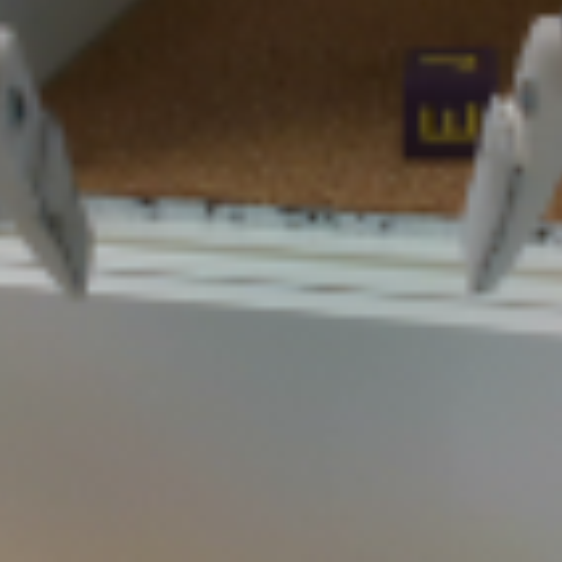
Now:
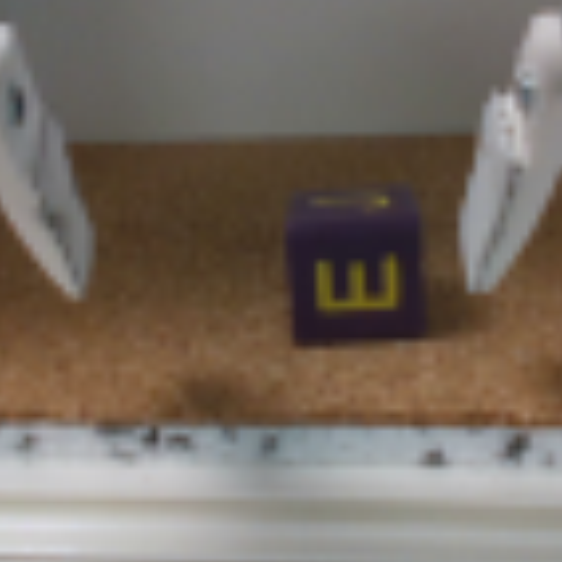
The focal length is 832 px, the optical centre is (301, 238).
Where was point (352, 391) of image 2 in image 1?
[440, 196]
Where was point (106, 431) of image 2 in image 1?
[286, 210]
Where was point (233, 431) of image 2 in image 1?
[363, 216]
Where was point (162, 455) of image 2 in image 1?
[319, 227]
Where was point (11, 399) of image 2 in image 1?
[224, 188]
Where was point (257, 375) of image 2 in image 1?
[378, 181]
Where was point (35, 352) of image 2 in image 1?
[232, 156]
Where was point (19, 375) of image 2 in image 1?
[225, 172]
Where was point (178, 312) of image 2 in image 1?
[323, 131]
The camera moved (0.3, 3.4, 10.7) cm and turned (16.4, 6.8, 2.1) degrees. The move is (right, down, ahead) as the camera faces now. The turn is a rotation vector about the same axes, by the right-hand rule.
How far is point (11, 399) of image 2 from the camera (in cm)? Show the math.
In image 1: (224, 188)
Lens distortion: small
With the camera's turn undone = (224, 188) rotated by (-16.4, -6.8, -2.1) degrees = (122, 436)
Shift in x = 122 - 11 = 111 px
Pixels from centre = 122 - 301 = -179 px
Depth = (focal length * move right - pixels from centre * move ahead) / shift = (832 * 0.3 - (-179) * 10.7) / 111 = (249.6 - (-1915.3)) / 111 = 2164.9 / 111 = 19.5 cm
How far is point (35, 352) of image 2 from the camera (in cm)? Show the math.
In image 1: (232, 156)
Lens distortion: small
With the camera's turn undone = (232, 156) rotated by (-16.4, -6.8, -2.1) degrees = (130, 402)
Shift in x = 130 - 35 = 95 px
Pixels from centre = 130 - 301 = -171 px
Depth = (focal length * move right - pixels from centre * move ahead) / shift = (832 * 0.3 - (-171) * 10.7) / 95 = (249.6 - (-1829.7)) / 95 = 2079.3 / 95 = 21.9 cm
